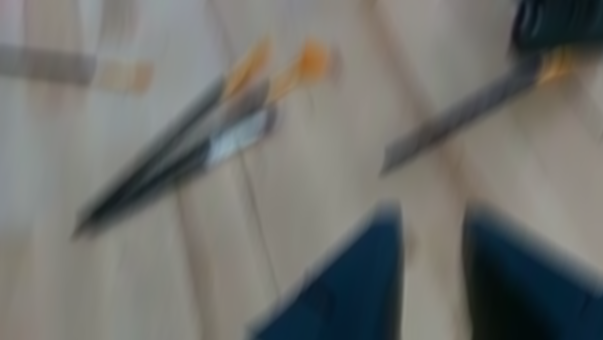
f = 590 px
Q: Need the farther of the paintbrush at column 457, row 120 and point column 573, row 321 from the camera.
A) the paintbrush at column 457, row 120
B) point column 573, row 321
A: A
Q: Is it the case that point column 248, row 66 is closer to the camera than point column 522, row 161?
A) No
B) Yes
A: A
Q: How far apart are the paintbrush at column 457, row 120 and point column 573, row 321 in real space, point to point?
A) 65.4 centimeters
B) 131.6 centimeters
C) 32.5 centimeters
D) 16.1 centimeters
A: C
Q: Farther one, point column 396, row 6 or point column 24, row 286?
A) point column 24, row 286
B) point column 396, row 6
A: B
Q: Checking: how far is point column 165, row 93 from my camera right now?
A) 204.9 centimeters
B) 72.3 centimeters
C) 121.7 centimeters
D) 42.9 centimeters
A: D
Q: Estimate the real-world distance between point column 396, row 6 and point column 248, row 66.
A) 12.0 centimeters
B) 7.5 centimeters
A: A
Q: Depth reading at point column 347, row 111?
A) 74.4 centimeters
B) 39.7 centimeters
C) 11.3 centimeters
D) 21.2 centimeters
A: B
